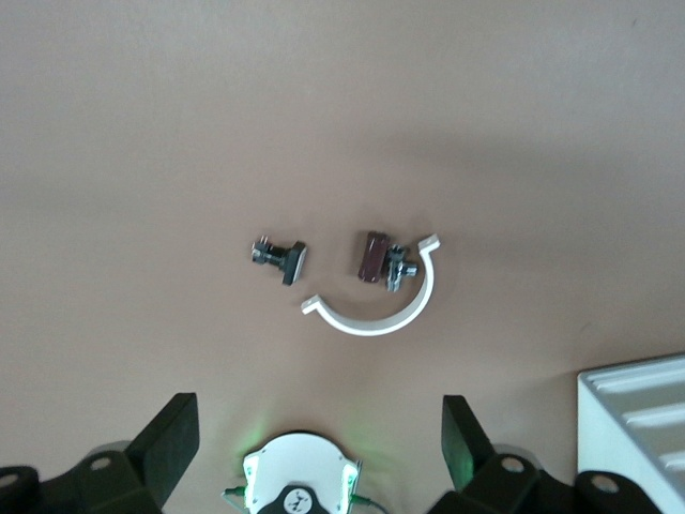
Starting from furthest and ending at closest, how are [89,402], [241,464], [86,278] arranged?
1. [241,464]
2. [89,402]
3. [86,278]

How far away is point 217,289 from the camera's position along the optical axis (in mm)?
558

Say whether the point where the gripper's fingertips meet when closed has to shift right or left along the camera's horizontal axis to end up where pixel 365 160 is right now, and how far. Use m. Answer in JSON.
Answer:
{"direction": "right", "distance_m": 0.033}

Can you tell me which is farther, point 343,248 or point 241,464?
point 241,464

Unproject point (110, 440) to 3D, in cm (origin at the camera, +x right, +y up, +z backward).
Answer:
(-38.2, -29.1, -66.9)

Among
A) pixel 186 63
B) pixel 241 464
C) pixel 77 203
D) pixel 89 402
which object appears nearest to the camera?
pixel 186 63

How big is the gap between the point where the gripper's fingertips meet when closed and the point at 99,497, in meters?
0.087

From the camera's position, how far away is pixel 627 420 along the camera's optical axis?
538 mm

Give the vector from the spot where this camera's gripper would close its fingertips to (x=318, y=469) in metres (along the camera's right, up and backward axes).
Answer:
(-0.032, -0.255, -0.466)

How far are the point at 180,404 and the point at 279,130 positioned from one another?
0.390 meters

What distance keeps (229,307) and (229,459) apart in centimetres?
29.6

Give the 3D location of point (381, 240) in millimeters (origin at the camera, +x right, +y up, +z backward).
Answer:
(44, 26, -510)

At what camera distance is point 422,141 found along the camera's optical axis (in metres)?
0.482

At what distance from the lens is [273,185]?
1.644ft

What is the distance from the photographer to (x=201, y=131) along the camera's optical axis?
0.473 metres

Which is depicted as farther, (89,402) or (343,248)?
(89,402)

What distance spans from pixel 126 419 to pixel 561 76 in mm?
765

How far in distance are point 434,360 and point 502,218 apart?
0.750ft

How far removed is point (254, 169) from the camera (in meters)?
0.493

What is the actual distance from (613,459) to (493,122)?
474 mm

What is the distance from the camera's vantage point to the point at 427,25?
17.02 inches

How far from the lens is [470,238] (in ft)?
1.746

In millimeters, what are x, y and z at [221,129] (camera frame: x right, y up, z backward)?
(-143, 152, -473)

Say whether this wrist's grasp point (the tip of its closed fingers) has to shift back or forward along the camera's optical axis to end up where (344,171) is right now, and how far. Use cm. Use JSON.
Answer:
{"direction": "forward", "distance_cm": 33.1}

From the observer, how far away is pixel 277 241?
1.739 feet

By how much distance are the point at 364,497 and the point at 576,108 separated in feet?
2.267
